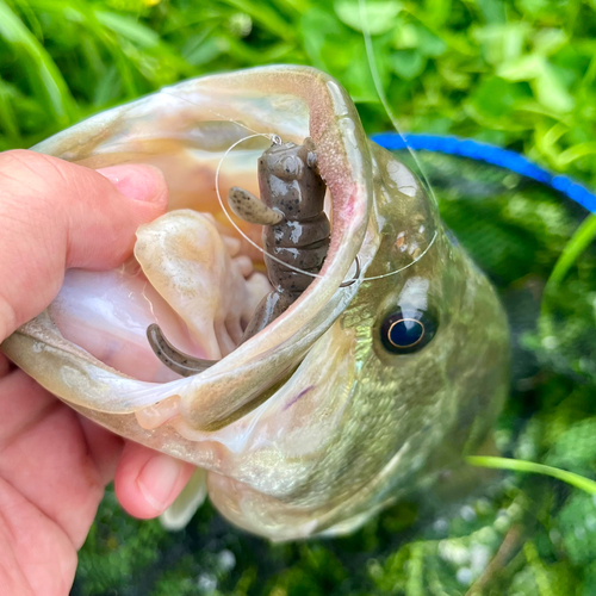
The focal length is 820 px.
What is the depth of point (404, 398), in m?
0.223
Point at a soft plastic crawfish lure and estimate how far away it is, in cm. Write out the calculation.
Pixel: (280, 237)
Opposite edges: (187, 376), (314, 144)
Size in pixels = √((314 - 187)² + (376 - 144)²) = 264 px
Physical size ≈ 6.0 cm
Depth = focal length · physical size / size in pixels = 820 · 6.0 / 264 = 18.6 cm
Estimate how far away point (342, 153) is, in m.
0.171
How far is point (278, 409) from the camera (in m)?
0.208
